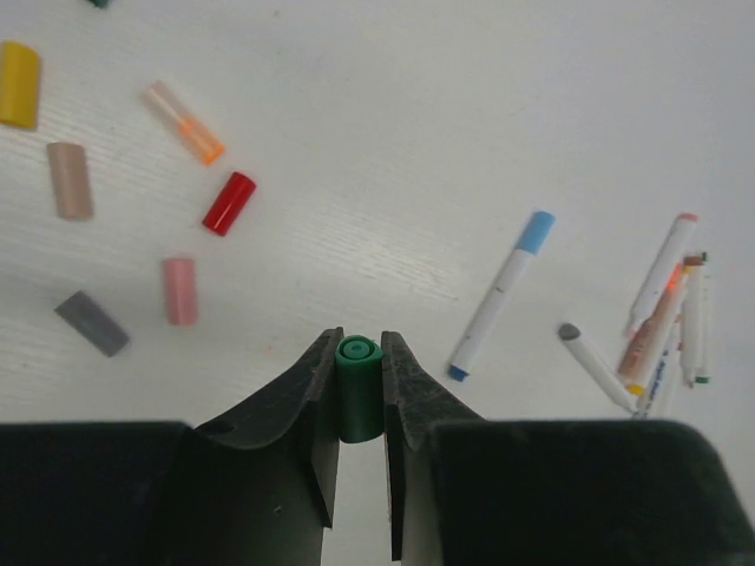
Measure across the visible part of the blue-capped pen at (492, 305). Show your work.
Actual span ≈ 12.3 cm
Endpoints: (451, 378), (546, 212)
Span in pixels = √((546 − 451)² + (378 − 212)²) = 191 px
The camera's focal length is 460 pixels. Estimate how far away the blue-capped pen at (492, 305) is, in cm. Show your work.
Distance from the camera = focal length × actual span ÷ span in pixels = 460 × 12.3 ÷ 191 = 29.6 cm
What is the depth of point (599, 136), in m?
0.319
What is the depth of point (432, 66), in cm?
26.1
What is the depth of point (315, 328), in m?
0.249
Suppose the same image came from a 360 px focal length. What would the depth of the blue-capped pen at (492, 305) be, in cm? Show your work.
Distance from the camera = focal length × actual span ÷ span in pixels = 360 × 12.3 ÷ 191 = 23.2 cm
